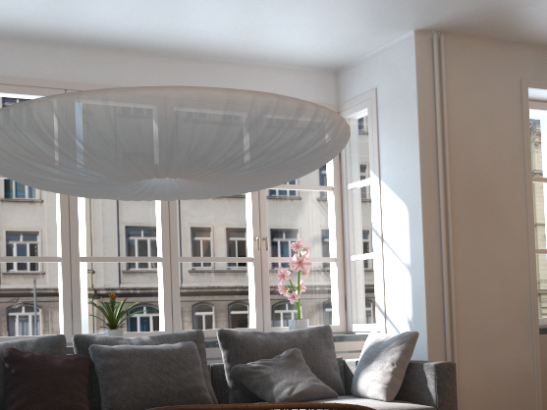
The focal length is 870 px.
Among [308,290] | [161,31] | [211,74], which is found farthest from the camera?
[308,290]

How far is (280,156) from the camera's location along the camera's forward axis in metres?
3.11

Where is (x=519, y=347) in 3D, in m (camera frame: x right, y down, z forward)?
(1.68, 0.98, 5.94)

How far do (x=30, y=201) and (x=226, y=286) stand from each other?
14712mm

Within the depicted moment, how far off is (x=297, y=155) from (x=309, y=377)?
7.71ft

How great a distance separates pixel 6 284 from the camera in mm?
57100

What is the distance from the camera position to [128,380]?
4732 millimetres

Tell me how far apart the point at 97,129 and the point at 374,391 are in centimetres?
283

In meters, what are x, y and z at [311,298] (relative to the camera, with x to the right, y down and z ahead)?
(2.43, 5.94, 54.85)

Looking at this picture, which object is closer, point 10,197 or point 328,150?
point 328,150

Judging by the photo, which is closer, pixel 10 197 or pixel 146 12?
pixel 146 12

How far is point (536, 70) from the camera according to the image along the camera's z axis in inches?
249

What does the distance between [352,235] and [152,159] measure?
1650cm

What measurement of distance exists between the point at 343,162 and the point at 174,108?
392 centimetres

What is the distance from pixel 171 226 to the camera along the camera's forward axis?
5898 millimetres

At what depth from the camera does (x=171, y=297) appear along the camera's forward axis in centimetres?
584

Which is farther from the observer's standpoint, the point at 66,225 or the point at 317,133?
the point at 66,225

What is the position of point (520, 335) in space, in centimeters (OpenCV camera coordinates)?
(169, 90, 596)

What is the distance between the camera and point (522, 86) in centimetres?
624

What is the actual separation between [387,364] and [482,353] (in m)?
1.03

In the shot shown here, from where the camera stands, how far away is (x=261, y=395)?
5.00m

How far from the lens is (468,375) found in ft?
18.7

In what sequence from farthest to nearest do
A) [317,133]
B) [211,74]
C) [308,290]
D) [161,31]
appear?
1. [308,290]
2. [211,74]
3. [161,31]
4. [317,133]
